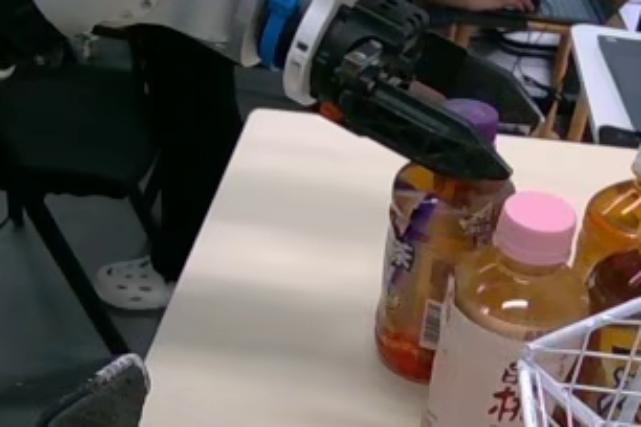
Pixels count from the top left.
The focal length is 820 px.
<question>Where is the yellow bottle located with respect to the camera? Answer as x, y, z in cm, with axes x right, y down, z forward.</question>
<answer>(6.5, -0.8, 33.9)</answer>
